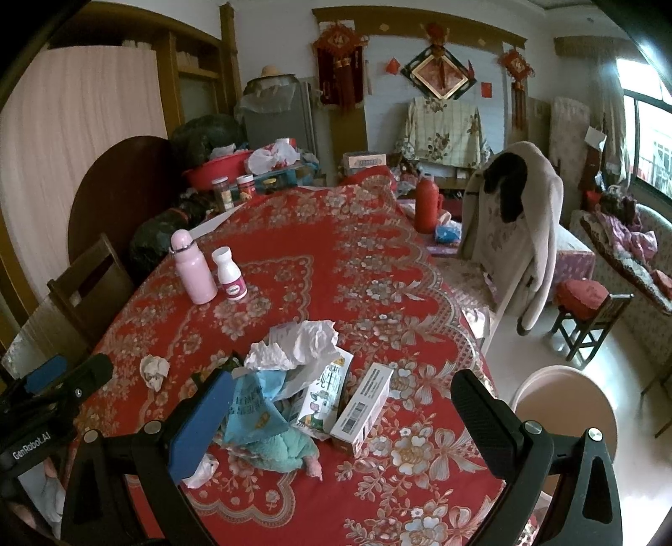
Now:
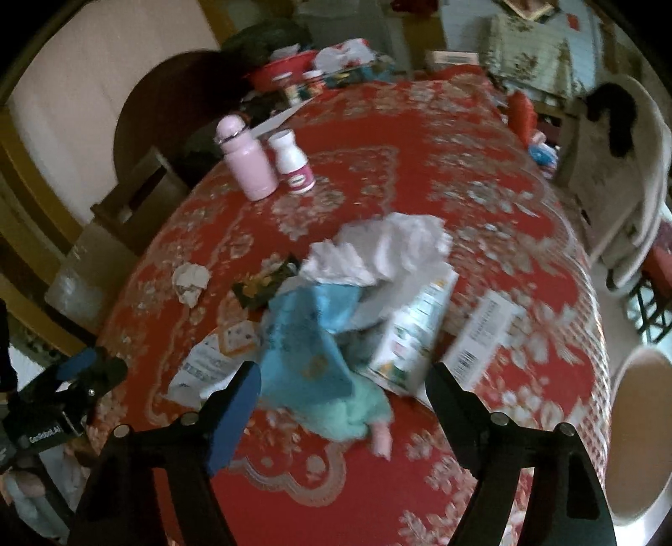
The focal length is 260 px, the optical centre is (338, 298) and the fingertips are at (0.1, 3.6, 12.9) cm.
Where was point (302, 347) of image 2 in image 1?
[252, 410]
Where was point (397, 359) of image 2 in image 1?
[314, 413]
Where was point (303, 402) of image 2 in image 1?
[255, 445]
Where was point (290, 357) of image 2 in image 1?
[244, 418]
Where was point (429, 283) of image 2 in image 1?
[331, 364]
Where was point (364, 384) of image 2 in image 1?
[296, 431]
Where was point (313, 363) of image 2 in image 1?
[260, 418]
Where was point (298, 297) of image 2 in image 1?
[245, 380]
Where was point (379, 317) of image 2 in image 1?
[300, 389]
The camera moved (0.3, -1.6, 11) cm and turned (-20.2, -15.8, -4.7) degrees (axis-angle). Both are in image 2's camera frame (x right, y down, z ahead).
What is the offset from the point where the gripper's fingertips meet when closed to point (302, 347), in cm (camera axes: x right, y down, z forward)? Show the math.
Match in image 1: (252, 410)
Lens distortion: too large to triangulate
Depth ≈ 17.6 cm
Right of the camera = (x - centre x) · depth / focal length = (302 - 338) · 17.6 / 260 = -2.4 cm
Down from the camera = (y - centre y) · depth / focal length = (347 - 298) · 17.6 / 260 = 3.3 cm
From the fingertips = (right, down, depth) - fingertips = (-2.4, 3.3, 17.6) - (0.1, 3.6, 12.9) = (-2.5, -0.3, 4.7) cm
Would the fingertips close on that exact spot? no
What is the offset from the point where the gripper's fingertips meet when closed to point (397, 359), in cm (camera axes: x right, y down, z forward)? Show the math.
Match in image 1: (314, 413)
Lens distortion: too large to triangulate
Depth ≈ 17.6 cm
Right of the camera ≈ 4.1 cm
Down from the camera ≈ 4.3 cm
From the fingertips = (right, down, depth) - fingertips = (4.1, 4.3, 17.6) - (0.1, 3.6, 12.9) = (4.0, 0.7, 4.7) cm
Would the fingertips close on that exact spot? no
